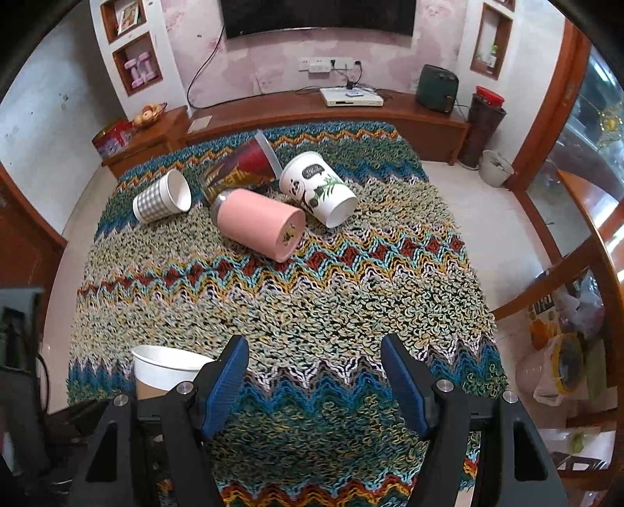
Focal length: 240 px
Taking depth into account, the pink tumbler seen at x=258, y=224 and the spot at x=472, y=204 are one thousand four hundred forty-six millimetres apart.
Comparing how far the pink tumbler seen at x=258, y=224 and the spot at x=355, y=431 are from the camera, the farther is the pink tumbler seen at x=258, y=224.
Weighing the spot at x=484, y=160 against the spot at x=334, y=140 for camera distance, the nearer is the spot at x=334, y=140.
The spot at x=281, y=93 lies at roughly one thousand one hundred seventy-seven millimetres from the camera.
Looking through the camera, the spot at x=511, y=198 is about one thousand two hundred fifty-five millimetres away.
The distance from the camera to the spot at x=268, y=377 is two hundred thirty millimetres.
